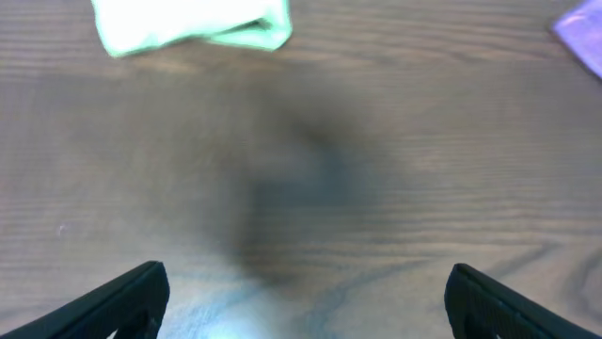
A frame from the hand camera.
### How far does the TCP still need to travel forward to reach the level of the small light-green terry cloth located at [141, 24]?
Approximately 8.6 inches

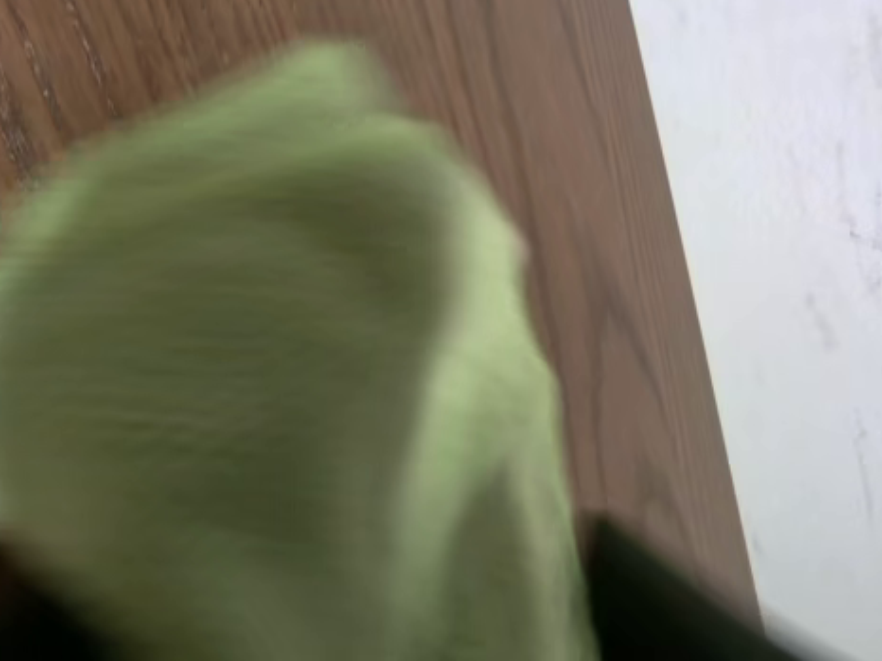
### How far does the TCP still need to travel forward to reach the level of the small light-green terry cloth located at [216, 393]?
Approximately 0.7 inches

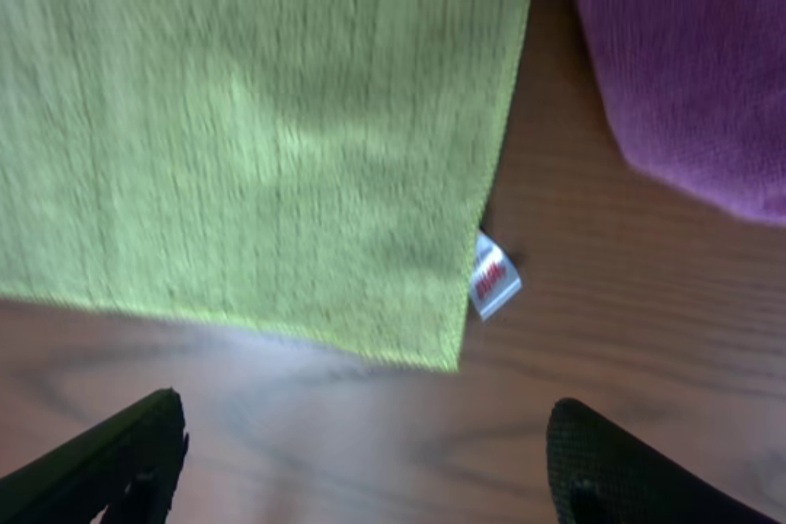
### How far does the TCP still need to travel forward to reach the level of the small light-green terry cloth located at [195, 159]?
Approximately 3.9 inches

